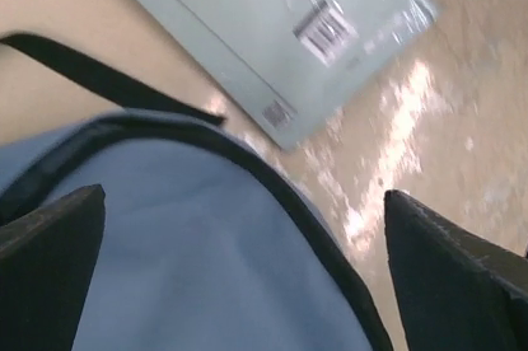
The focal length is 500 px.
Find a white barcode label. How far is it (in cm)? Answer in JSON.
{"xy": [326, 31], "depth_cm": 34.2}
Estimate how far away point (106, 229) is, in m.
0.310
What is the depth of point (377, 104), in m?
0.407
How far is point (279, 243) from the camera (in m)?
0.289
